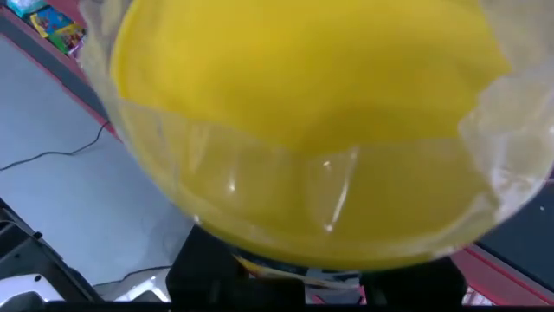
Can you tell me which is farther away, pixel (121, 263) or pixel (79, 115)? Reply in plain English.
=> It's pixel (79, 115).
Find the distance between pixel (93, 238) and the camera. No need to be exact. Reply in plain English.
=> It's roughly 126 cm from the lens.
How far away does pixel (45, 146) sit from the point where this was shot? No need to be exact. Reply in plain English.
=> Roughly 143 cm.
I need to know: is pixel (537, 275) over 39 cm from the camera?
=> No
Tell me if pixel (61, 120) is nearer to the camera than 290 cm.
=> Yes
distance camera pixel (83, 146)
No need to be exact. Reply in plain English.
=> Depth: 142 cm.
